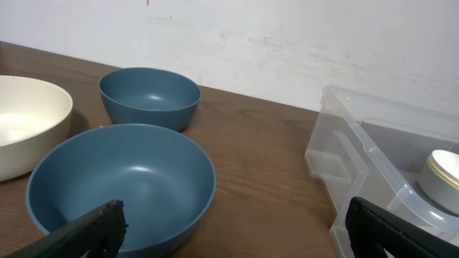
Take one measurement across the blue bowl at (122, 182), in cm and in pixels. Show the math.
Actual span ≈ 16.9 cm
Opposite edges: (42, 160), (203, 213)
Span in the image = √((203 - 42)² + (213 - 160)²) = 169 px
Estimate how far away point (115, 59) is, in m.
0.587
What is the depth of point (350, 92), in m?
0.382
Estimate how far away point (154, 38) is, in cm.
55.4
